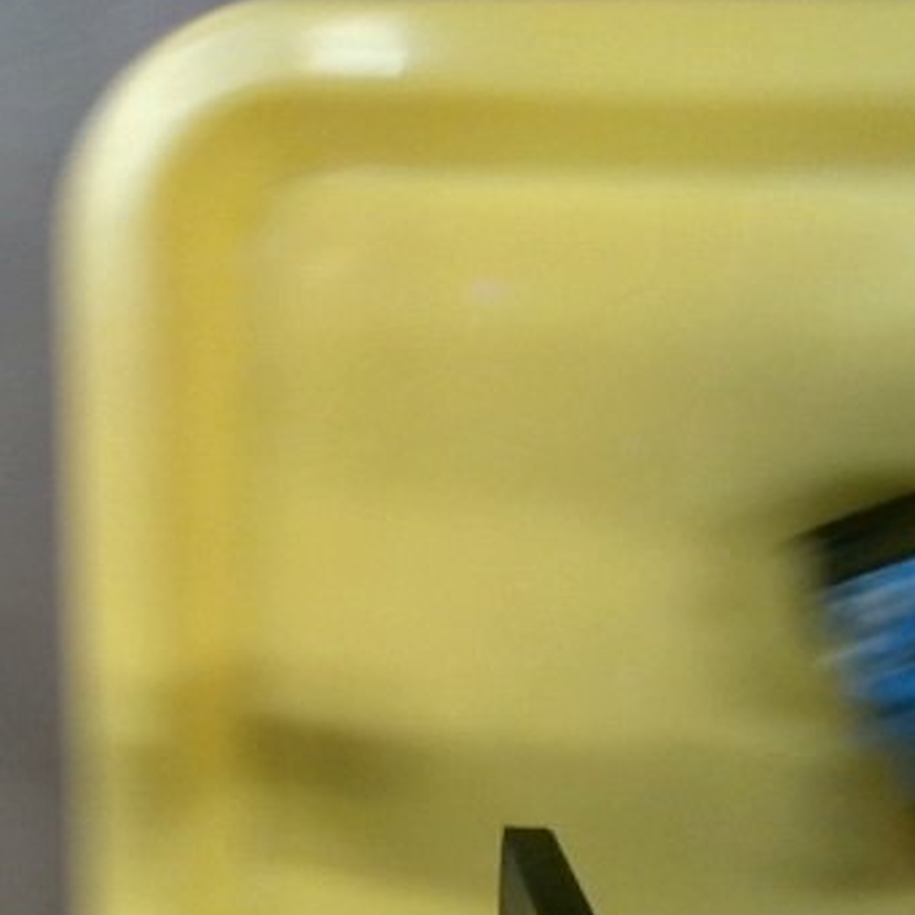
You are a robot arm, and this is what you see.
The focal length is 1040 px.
Moving forward 0.01 m along where it's aimed, does the hand stay short of the yellow tray near column 495, row 309? True or false? -> True
Is the yellow tray near column 495, row 309 located at the right of the gripper, in this picture? True or false? -> True
In the end effector frame, what up/down move lines me up with the yellow tray near column 495, row 309? -> Up by 0.087 m
